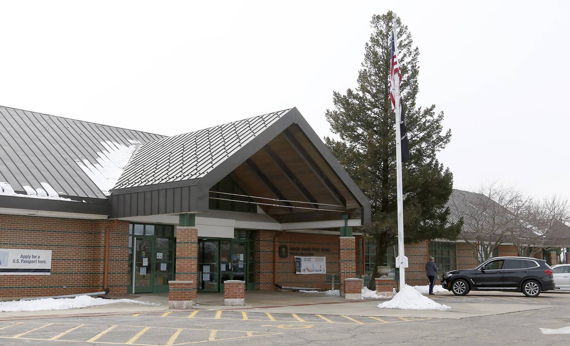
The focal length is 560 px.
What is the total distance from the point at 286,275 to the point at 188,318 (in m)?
12.8

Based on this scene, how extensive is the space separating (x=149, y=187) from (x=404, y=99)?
1404 cm

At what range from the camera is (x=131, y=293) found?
20719 mm

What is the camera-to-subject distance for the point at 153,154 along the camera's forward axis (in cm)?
2142

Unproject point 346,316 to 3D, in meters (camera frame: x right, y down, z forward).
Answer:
(1.67, 3.86, 15.18)

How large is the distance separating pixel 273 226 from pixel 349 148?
5.22 m

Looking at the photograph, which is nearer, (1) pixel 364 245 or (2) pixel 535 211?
(1) pixel 364 245

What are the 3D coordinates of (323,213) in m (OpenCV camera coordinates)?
(1.58, 1.62, 22.73)

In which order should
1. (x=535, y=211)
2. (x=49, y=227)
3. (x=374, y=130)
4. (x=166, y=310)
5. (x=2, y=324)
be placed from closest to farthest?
(x=2, y=324) < (x=166, y=310) < (x=49, y=227) < (x=374, y=130) < (x=535, y=211)

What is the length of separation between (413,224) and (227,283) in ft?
34.0

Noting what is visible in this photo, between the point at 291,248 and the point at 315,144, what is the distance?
895cm

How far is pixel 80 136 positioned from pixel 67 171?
13.8 ft

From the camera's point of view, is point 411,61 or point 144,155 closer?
point 144,155

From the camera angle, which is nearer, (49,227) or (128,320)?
(128,320)

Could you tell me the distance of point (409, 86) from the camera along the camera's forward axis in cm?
2688

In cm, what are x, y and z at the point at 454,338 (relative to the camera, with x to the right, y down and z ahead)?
(320, 312, 1060)

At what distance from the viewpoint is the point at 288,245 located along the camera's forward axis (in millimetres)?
26750

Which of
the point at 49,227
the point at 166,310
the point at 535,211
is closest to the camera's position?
the point at 166,310

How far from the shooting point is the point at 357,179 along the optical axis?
83.9ft

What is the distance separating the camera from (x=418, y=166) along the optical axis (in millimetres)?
26281

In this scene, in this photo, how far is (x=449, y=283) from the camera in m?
24.5

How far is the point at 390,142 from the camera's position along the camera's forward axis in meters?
25.4

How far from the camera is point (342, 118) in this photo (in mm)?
27000
